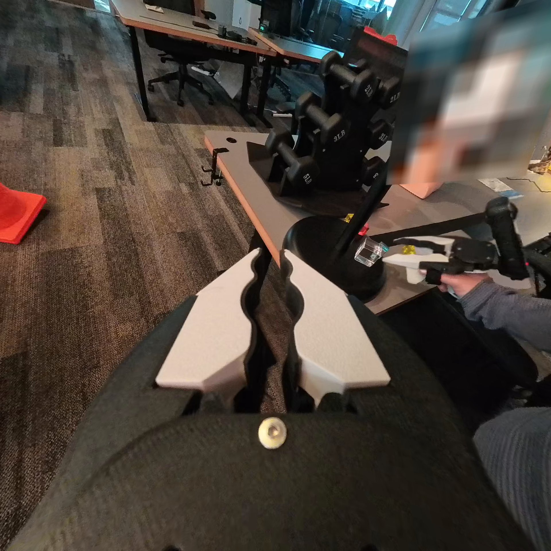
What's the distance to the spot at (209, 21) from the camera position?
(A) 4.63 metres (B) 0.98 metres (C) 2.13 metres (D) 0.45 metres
(C)
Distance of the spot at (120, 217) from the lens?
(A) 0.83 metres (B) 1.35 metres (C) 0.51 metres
(B)
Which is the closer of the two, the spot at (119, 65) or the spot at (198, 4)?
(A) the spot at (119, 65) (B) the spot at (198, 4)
(A)
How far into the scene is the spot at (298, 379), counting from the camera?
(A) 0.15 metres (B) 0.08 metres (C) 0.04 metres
(B)
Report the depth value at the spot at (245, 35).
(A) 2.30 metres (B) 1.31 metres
(A)
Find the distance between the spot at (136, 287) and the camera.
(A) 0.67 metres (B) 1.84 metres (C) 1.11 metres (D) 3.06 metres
(C)
